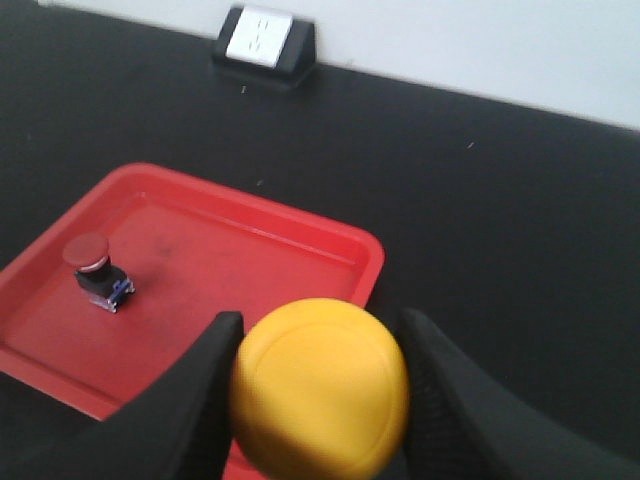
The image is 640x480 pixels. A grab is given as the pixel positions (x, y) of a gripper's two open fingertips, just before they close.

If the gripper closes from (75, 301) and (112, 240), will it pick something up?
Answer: Yes

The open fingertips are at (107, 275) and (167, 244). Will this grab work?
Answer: No

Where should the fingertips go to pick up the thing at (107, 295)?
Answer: [[63, 284], [128, 254]]

